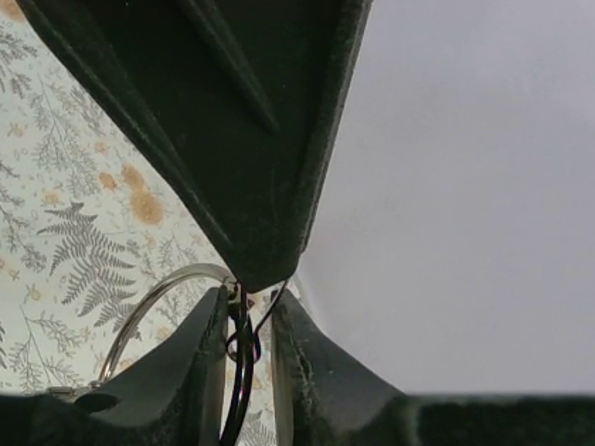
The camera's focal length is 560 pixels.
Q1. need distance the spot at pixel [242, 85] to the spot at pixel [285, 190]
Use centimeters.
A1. 2.3 cm.

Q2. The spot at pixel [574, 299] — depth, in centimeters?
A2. 63.1 cm.

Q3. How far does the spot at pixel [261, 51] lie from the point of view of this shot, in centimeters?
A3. 9.8 cm.

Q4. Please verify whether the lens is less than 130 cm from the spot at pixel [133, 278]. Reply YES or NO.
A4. YES.

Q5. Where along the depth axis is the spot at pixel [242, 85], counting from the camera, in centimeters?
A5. 9.8 cm.

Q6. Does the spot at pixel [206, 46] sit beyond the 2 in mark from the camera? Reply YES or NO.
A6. YES.

